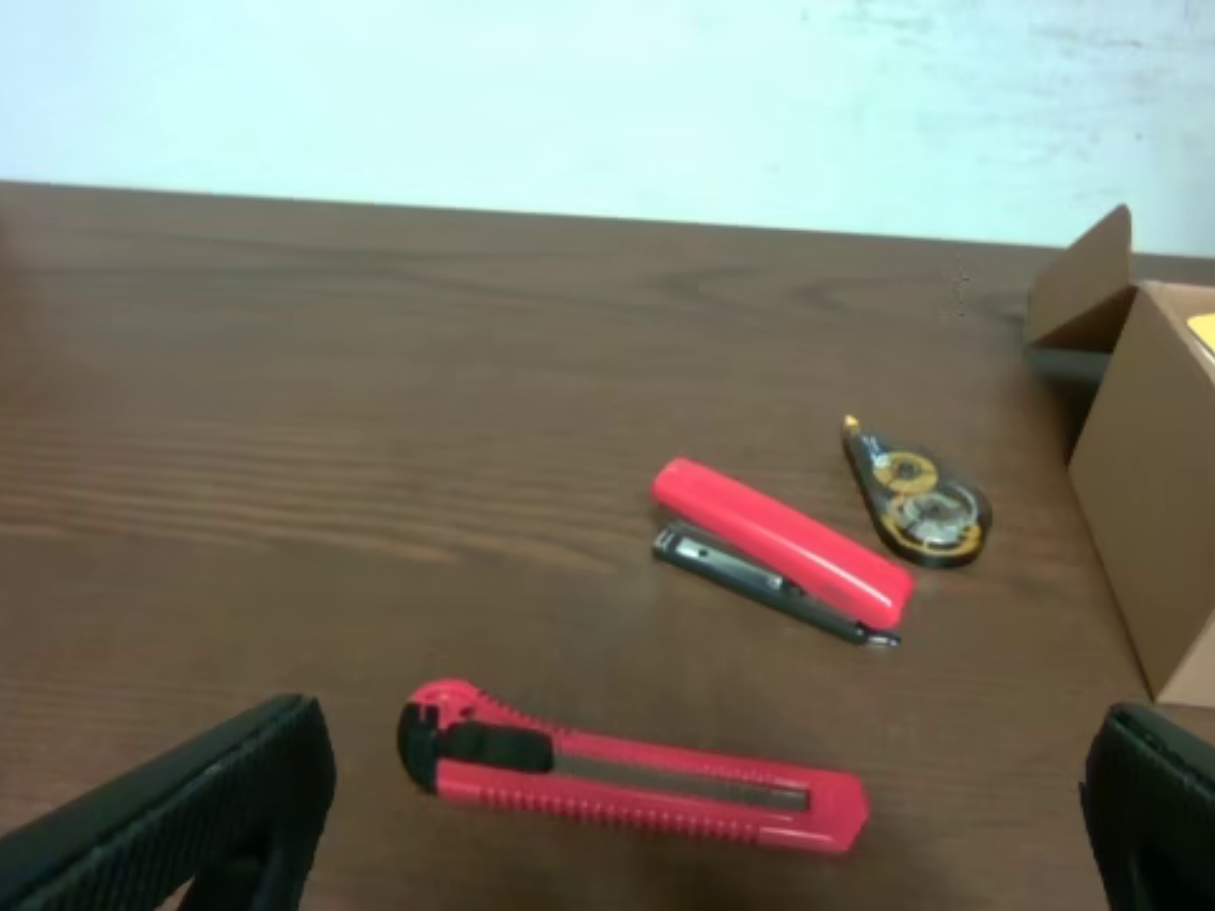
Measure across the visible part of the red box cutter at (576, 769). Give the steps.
Real size ≈ 14.1 cm
Endpoints: (398, 727), (854, 836)
Size in the image = sqrt((854 - 398)^2 + (836 - 727)^2) = 469 px
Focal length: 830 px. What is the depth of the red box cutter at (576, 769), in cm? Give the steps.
Distance from the camera = focal length * real size / size in the image = 830 * 14.1 / 469 = 25.0 cm
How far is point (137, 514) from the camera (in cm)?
33.6
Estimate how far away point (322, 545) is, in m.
0.33
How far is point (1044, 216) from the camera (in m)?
0.59
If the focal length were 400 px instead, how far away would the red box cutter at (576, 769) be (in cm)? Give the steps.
Distance from the camera = focal length * real size / size in the image = 400 * 14.1 / 469 = 12.0 cm
